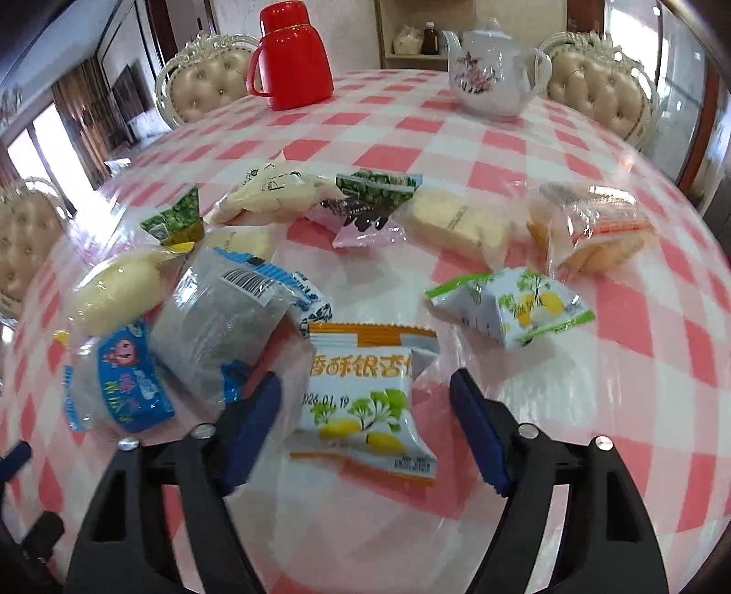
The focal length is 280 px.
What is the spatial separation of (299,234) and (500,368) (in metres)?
0.157

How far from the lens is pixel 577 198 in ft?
0.410

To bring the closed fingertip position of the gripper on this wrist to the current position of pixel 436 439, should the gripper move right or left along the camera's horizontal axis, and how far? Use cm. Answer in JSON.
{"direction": "right", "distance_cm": 2.9}

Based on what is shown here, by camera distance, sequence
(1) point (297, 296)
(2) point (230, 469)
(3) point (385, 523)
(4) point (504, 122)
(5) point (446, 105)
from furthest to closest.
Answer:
(5) point (446, 105), (4) point (504, 122), (1) point (297, 296), (3) point (385, 523), (2) point (230, 469)

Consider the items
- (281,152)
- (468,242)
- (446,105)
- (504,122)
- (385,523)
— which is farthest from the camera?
(446,105)

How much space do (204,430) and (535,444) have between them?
98 mm

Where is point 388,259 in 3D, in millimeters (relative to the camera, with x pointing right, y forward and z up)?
(14, 172, 27)

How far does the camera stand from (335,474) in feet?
0.343

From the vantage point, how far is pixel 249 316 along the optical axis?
0.113 metres

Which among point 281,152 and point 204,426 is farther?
point 281,152

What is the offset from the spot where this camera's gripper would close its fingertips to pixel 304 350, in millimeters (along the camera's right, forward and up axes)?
(-33, 12, 13)

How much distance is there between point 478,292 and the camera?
0.123 meters

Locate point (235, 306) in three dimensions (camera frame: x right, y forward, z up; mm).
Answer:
(-57, 113, -1)

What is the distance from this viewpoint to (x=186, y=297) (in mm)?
119

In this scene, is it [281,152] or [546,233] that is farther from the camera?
[281,152]

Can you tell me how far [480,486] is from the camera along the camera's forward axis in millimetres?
94

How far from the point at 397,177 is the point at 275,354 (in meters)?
0.144

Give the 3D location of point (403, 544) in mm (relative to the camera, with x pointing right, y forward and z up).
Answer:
(15, 83, -99)

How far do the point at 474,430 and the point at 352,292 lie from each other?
10.1 centimetres

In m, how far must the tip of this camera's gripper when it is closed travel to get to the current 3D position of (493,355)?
0.063

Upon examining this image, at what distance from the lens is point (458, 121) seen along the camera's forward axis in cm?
31.5

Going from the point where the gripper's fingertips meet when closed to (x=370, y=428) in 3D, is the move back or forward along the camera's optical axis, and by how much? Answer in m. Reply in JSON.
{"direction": "back", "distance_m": 0.040}

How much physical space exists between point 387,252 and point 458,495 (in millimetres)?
142

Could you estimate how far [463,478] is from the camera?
0.098 m

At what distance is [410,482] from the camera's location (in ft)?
0.327

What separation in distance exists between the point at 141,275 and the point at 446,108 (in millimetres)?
452

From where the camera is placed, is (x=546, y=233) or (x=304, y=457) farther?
(x=546, y=233)
